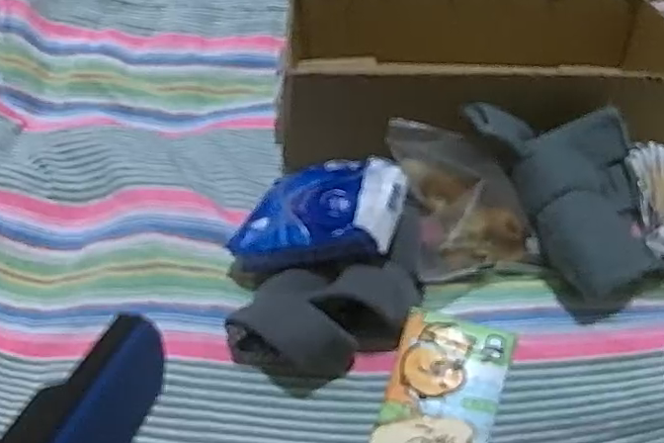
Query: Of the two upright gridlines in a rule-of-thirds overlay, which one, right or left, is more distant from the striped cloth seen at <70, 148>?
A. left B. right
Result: B
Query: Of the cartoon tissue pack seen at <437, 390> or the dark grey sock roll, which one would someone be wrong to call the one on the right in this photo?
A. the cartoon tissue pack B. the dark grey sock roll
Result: B
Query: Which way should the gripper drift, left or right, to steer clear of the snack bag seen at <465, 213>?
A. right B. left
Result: B
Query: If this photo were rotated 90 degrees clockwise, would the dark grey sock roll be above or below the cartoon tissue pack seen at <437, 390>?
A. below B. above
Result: B
